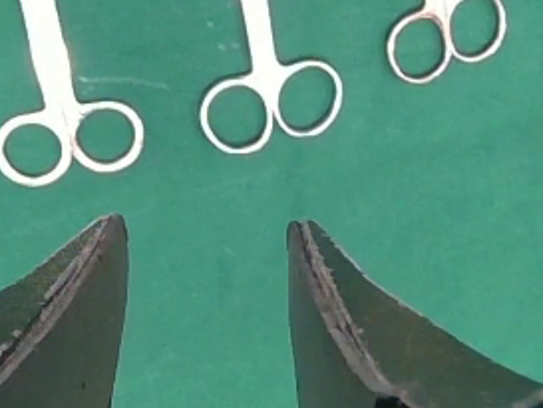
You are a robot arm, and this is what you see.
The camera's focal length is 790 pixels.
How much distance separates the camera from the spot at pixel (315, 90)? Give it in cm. 29.5 cm
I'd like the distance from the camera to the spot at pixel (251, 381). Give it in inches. 14.2 in
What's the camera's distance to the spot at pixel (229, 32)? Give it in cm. 27.5 cm
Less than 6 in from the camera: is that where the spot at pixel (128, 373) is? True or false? false
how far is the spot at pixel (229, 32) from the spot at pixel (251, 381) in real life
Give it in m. 0.165 m
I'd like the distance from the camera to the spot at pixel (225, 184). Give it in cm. 30.6 cm
